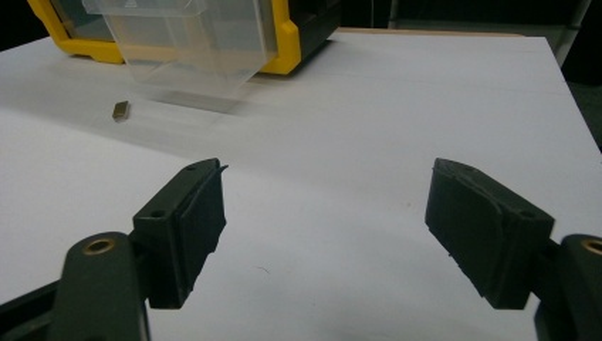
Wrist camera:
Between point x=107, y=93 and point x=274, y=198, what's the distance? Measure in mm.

273 mm

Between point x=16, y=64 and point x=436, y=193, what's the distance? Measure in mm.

612 mm

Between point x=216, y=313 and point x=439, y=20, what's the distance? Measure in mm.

1626 mm

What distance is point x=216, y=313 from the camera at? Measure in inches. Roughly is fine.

6 in

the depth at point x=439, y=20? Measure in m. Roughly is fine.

1.41 m

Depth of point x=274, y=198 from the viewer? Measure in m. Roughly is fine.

0.19 m

